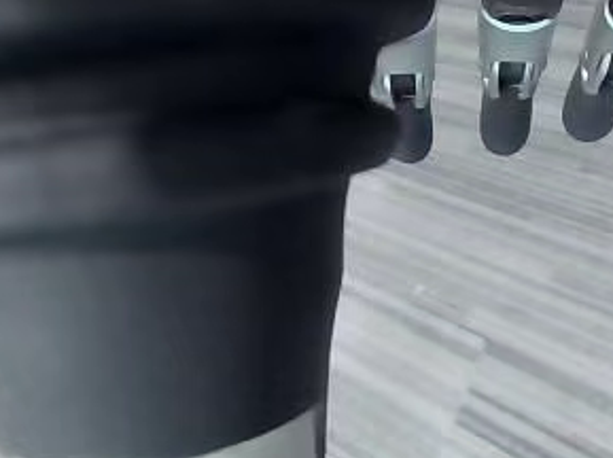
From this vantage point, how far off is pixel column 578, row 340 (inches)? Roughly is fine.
about 25 in

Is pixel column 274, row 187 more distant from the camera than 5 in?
no

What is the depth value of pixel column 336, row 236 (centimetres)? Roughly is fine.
about 6 cm

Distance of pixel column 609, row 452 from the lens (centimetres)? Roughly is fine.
about 58 cm

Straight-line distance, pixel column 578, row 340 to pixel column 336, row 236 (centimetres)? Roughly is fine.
about 65 cm

